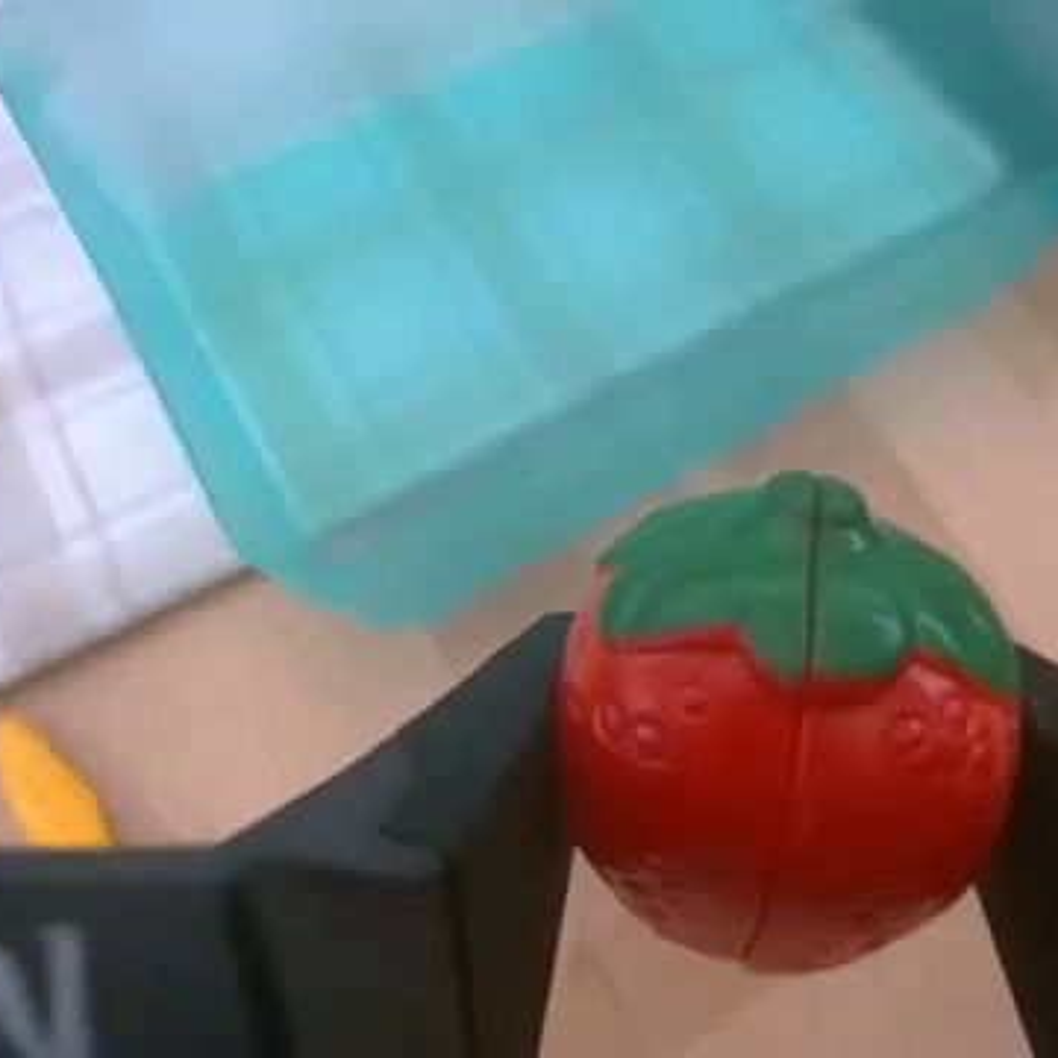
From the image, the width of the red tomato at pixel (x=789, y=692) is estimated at 0.04m.
